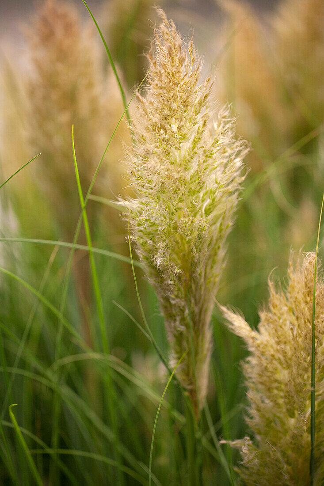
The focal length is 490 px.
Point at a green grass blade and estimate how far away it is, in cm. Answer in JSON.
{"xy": [91, 255], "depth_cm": 45.1}
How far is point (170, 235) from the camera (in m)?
0.407
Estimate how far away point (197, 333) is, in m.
0.452
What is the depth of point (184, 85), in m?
0.388
